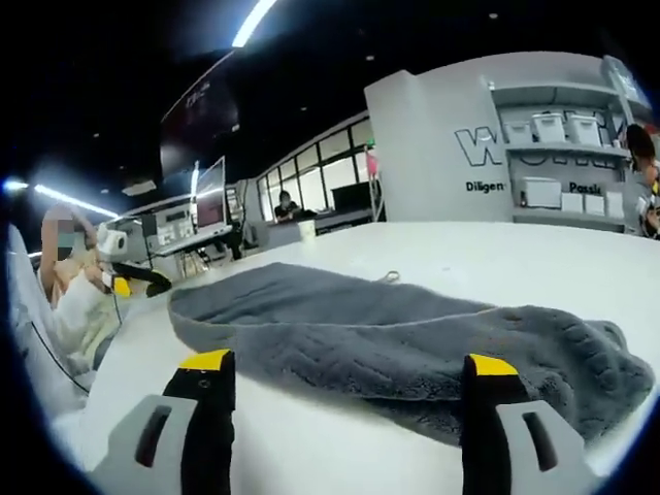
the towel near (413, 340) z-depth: 7 in.
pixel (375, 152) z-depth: 107 in.
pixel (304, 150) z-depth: 186 in.
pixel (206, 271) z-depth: 26 in.
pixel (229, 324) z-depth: 10 in.
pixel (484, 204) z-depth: 80 in.
